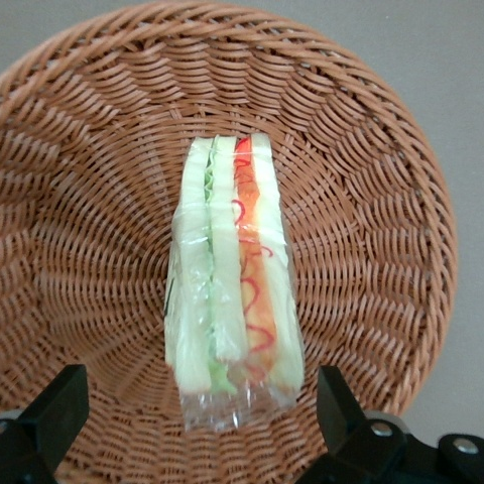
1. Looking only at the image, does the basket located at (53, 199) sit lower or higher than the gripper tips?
higher
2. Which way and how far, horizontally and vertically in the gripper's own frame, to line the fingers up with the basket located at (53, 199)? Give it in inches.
4.0 in to the left / 2.7 in up
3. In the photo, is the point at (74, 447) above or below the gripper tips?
below
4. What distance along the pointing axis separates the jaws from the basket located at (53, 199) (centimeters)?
9.6 cm
